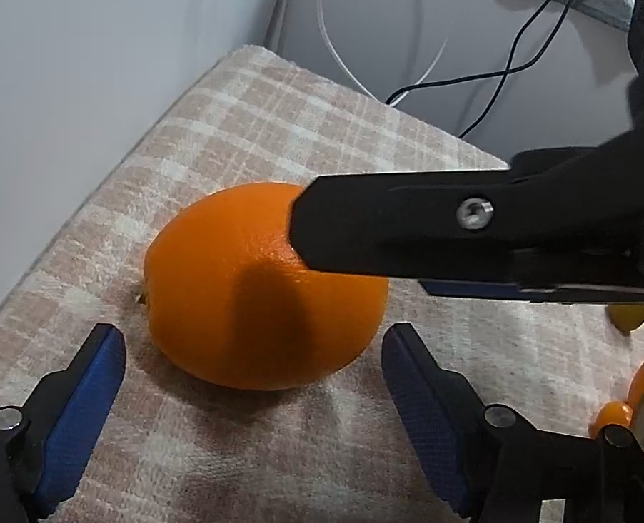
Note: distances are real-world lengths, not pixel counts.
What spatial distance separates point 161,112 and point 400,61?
308mm

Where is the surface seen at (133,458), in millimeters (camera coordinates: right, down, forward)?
(-53, 60, 111)

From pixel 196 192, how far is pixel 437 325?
124 millimetres

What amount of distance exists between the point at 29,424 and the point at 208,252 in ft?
0.204

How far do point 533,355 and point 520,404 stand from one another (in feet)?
0.108

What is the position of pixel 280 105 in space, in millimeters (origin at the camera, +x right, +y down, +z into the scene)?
(-25, -97, 260)

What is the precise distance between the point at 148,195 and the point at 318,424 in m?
0.118

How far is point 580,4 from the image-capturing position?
337 millimetres

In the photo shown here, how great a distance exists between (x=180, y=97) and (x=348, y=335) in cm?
18.6

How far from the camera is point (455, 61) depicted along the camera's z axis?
1.377 ft

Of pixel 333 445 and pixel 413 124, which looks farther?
pixel 413 124

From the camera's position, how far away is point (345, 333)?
0.405 feet

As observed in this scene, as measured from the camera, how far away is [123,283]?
0.148 metres

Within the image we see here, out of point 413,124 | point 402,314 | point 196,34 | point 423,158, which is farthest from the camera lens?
point 413,124

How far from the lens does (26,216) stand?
11.9 cm

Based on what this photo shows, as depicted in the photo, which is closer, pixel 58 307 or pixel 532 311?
pixel 58 307

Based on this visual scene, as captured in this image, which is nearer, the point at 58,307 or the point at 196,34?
the point at 58,307

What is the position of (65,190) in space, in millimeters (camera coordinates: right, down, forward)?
(-94, -25, 141)

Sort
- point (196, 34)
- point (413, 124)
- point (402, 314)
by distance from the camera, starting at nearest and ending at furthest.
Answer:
point (402, 314)
point (196, 34)
point (413, 124)

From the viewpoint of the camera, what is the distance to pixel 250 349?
114mm

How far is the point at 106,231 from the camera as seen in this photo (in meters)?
0.158

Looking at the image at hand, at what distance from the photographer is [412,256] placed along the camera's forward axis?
0.247 ft

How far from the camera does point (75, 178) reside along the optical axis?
146 mm
